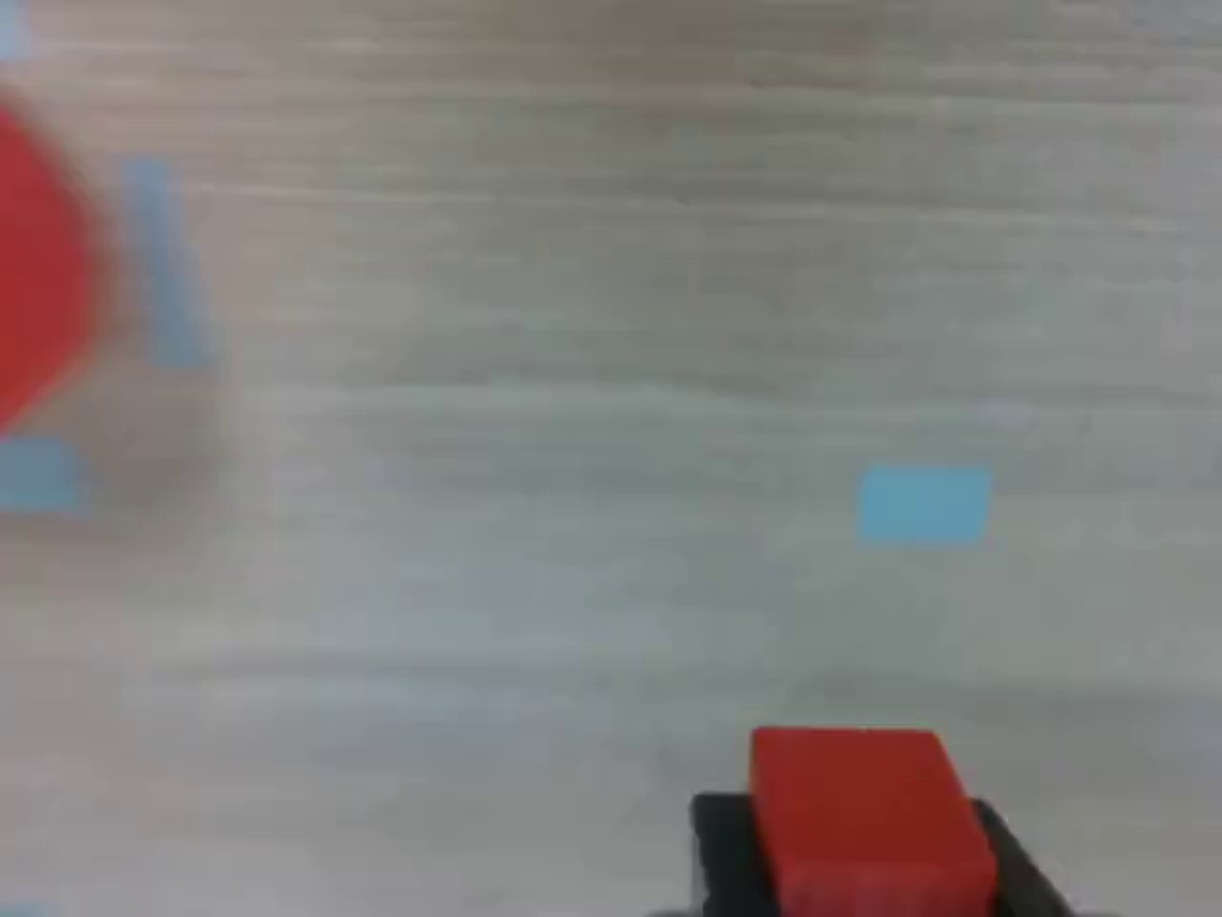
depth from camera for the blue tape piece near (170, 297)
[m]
~0.239 m.
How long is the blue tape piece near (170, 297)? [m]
~0.043 m.
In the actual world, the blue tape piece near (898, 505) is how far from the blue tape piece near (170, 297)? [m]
~0.159 m.
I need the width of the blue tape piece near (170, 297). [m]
~0.010 m.
